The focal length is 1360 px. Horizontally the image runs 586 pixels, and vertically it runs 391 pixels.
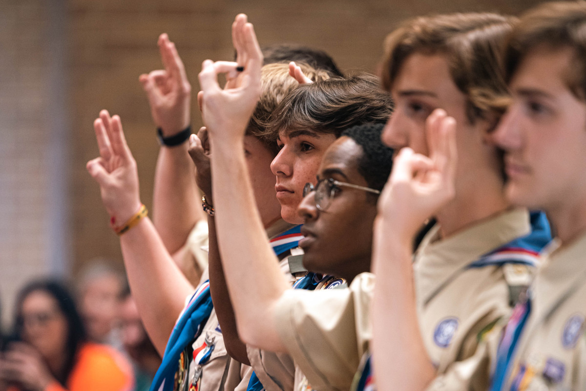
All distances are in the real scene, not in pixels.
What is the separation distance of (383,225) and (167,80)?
3119mm

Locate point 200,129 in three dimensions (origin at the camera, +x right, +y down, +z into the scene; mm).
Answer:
(-230, -165, 3408)

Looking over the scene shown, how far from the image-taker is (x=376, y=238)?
213 centimetres

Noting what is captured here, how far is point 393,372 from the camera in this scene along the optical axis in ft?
6.64

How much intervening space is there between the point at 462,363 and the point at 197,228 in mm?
3284

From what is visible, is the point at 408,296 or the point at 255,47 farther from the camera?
the point at 255,47

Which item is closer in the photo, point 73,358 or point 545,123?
point 545,123

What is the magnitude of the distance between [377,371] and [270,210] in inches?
71.0

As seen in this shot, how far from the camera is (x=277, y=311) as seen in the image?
246 centimetres

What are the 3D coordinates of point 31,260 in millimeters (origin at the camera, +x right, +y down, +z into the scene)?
(-2139, 533, 11148)

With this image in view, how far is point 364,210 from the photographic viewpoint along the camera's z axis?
2.76 meters

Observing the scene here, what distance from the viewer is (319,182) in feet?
9.18

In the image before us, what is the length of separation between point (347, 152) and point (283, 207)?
0.64 m

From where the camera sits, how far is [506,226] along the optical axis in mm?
2162

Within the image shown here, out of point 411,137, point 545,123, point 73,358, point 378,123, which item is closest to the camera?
point 545,123

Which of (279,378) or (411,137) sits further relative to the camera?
(279,378)

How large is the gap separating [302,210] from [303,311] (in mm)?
383

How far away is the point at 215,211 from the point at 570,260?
2.67 ft

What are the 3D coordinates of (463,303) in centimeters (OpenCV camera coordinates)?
(26, 17, 210)

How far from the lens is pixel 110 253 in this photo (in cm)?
1076

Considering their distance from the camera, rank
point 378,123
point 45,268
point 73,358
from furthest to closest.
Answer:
point 45,268 → point 73,358 → point 378,123

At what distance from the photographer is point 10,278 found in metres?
11.1

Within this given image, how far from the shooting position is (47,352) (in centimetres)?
771
